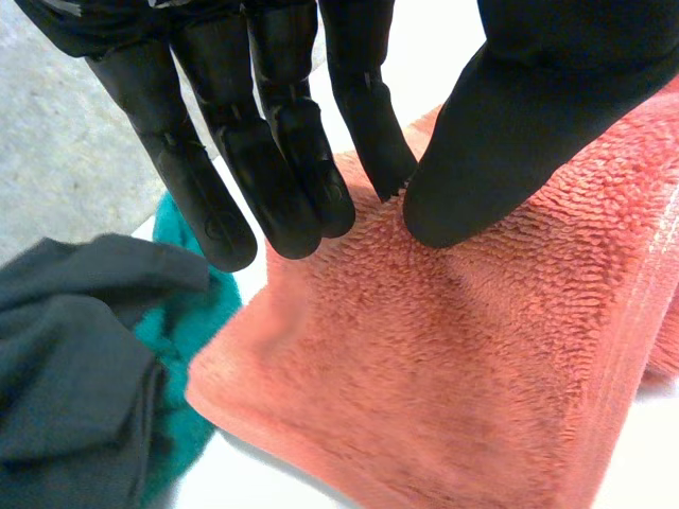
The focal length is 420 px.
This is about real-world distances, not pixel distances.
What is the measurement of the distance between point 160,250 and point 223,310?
0.064 metres

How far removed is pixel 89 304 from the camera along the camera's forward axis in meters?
0.245

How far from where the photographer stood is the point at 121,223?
624mm

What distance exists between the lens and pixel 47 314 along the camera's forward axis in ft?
0.776

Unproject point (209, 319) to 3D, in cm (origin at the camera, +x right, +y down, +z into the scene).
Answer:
(-9.8, 4.6, 31.2)

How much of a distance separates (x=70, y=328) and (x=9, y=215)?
431mm

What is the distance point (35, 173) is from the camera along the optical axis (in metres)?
0.549

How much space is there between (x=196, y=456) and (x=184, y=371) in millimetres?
52

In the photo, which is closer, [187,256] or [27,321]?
[27,321]

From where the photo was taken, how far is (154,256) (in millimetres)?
284

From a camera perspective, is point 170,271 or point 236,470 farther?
point 170,271

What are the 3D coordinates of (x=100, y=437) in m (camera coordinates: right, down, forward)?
(-0.123, 0.092, 0.211)

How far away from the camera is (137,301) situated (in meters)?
0.288

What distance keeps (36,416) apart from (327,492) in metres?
0.152

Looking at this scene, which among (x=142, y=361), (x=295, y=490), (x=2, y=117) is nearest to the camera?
(x=295, y=490)

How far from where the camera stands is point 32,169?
546mm

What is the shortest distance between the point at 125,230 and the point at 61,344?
0.446 metres

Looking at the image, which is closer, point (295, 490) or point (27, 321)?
point (295, 490)

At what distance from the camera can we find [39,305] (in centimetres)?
25.4

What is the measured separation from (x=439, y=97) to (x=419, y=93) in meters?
0.035

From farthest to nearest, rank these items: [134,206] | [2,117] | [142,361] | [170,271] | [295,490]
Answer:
[134,206]
[2,117]
[170,271]
[142,361]
[295,490]

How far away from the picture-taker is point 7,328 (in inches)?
9.74

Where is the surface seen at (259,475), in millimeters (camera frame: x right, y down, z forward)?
(-42, 113, 215)
